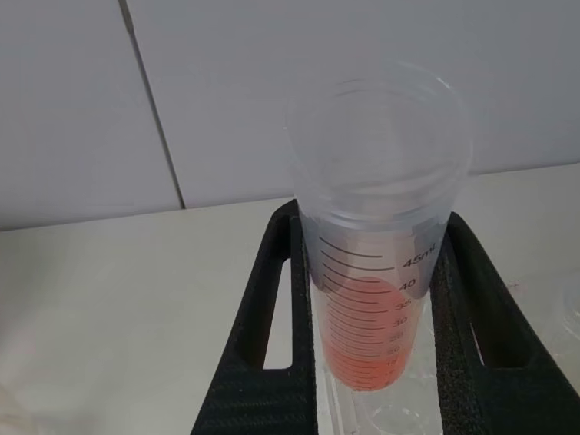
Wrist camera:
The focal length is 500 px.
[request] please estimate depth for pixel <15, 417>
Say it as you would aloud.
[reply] twenty-nine centimetres
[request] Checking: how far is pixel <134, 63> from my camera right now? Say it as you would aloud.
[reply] thirty-five centimetres
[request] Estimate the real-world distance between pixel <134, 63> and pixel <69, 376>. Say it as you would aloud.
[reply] twenty-one centimetres
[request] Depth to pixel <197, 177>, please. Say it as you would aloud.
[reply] forty-two centimetres
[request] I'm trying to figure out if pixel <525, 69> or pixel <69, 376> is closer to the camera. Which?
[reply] pixel <69, 376>
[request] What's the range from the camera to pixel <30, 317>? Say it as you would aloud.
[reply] thirty-six centimetres
